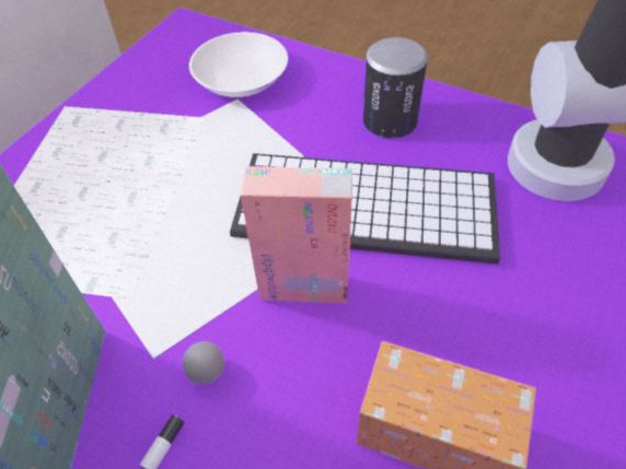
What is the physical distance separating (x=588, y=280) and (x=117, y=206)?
1.790 feet

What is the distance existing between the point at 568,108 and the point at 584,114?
0.071 feet

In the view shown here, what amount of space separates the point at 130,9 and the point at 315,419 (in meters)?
2.259

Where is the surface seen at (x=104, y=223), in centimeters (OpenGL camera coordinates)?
(-25.0, 1.3, -68.1)

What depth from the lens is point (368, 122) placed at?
2.480ft

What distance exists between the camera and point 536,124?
0.721m

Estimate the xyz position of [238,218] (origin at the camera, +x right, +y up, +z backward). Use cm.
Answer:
(-8.7, 1.9, -66.3)

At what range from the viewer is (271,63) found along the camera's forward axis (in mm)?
847

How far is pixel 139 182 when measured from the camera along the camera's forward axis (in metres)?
0.721

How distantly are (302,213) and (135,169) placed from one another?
33.4 centimetres

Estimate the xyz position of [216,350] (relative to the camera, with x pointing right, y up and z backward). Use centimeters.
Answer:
(-9.2, -11.0, -54.1)

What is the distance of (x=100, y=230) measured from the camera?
0.675 m

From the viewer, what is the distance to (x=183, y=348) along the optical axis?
579 millimetres

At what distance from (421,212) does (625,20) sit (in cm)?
27.0

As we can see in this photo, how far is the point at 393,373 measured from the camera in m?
0.477

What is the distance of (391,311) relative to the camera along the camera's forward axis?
0.601 m

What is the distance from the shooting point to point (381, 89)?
0.698 meters
